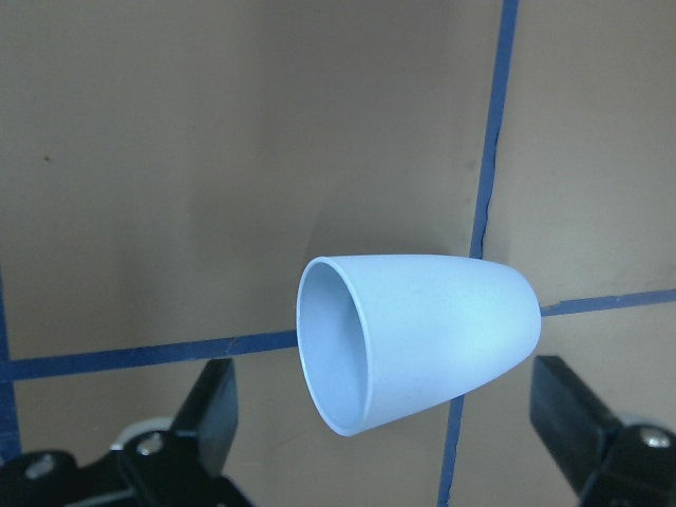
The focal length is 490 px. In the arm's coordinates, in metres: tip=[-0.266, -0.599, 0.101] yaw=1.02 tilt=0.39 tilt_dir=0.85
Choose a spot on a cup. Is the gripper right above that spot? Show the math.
Cup: at (402, 333)
Going straight down, the gripper lands at: (309, 290)
Error right in the picture ≈ 0.023 m
Error up in the picture ≈ -0.003 m
Picture right, in the arm's axes = (cos(yaw), sin(yaw)) = (cos(1.02), sin(1.02)) = (0.523, 0.852)
Picture up, in the arm's axes = (-sin(yaw), cos(yaw)) = (-0.852, 0.523)
Move = error right × picture right + error up × picture up = 0.023 × (0.523, 0.852) + (-0.003) × (-0.852, 0.523) = (0.015, 0.018) m
New position = tip + move = (-0.266, -0.599) + (0.015, 0.018) = (-0.251, -0.581) m
Distance to move = √(0.015² + 0.018²) = 0.023 m
Lined up (within 0.02 m)? 0.023 ≥ 0.02, so no
